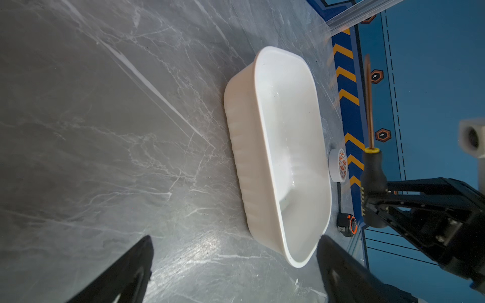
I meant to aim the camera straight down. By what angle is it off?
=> 46 degrees
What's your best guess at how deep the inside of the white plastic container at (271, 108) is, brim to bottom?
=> 64 millimetres
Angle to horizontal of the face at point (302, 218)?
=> 79 degrees
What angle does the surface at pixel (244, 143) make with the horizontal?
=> 83 degrees
